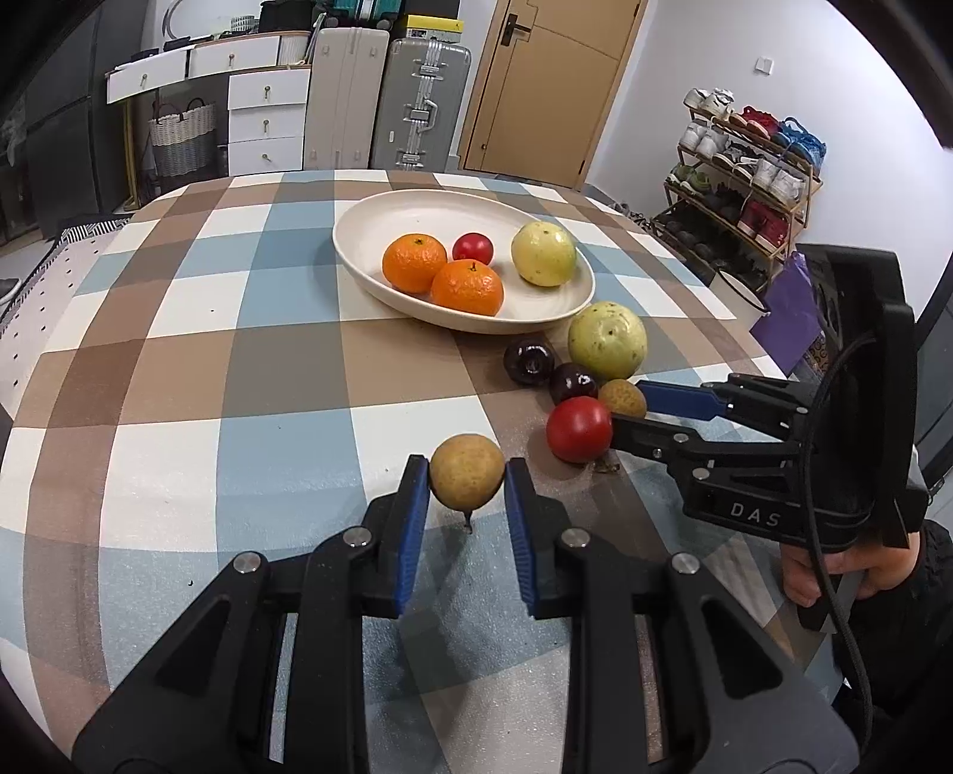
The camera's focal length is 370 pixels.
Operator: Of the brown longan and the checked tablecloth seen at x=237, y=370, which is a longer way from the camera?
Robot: the checked tablecloth
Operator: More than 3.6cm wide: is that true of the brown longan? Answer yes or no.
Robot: no
